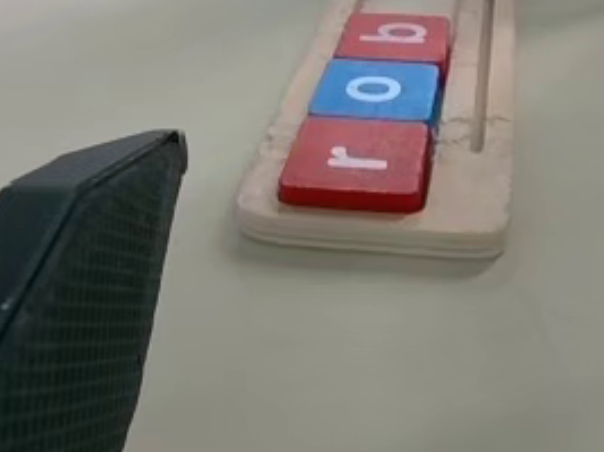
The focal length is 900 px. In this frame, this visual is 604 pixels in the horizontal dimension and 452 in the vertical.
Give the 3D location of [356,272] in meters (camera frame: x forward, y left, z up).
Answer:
(0.190, -0.012, -0.009)

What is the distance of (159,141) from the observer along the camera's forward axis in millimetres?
99

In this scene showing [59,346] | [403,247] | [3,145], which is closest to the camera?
[59,346]

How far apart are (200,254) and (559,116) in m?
0.10

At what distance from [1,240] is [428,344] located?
0.11m

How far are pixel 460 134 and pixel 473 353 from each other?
0.07 metres

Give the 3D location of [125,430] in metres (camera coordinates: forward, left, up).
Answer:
(0.091, 0.016, -0.019)

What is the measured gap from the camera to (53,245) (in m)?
0.07

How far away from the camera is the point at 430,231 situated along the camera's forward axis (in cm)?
18.7

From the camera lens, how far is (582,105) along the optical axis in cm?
23.8

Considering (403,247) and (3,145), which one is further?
(3,145)

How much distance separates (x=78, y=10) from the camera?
0.31 metres

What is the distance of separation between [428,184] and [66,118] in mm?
107

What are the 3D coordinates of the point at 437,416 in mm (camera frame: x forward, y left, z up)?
(156, -24, -33)

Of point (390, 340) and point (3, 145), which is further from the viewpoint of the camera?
point (3, 145)

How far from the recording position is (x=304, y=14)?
11.77 inches

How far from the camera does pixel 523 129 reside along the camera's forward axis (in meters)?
0.23

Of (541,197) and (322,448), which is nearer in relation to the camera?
(322,448)

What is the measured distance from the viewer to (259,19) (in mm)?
297

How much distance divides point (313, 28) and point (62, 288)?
228 mm

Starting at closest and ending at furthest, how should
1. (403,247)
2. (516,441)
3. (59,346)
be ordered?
(59,346) < (516,441) < (403,247)

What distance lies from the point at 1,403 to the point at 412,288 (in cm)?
12.6

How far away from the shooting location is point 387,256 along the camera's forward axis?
0.19 metres
